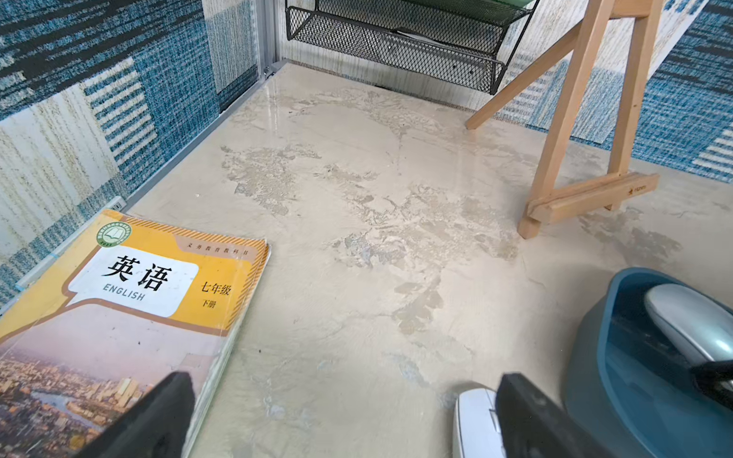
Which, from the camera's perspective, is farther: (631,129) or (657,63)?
(657,63)

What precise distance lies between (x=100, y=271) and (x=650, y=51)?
57.9 cm

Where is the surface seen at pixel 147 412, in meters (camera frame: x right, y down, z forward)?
(-0.052, 0.040, 0.075)

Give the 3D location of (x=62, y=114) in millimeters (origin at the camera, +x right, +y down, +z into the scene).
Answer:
(-292, -103, 284)

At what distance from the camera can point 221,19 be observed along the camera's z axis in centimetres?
45.0

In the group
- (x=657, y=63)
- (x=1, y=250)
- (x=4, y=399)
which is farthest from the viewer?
(x=657, y=63)

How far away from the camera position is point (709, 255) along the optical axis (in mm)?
415

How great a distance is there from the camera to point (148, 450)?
0.248 ft

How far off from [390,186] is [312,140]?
13.0 centimetres

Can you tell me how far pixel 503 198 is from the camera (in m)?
0.425

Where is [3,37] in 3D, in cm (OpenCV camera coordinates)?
(-28.5, -14.1, 22.4)

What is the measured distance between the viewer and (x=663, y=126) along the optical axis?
0.531 meters

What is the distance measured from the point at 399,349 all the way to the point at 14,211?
1.198ft

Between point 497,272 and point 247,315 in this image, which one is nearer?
point 247,315

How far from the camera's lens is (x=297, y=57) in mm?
588

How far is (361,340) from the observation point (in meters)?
0.282

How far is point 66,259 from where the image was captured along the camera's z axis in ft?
0.878

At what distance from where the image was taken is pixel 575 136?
573 mm

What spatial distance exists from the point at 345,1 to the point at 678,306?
559 mm

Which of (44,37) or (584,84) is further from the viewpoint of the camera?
(584,84)

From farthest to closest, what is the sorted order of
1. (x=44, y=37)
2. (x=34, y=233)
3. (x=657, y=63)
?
(x=657, y=63) → (x=34, y=233) → (x=44, y=37)

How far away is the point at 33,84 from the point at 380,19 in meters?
0.464

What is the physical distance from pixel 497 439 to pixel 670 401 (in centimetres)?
17.7
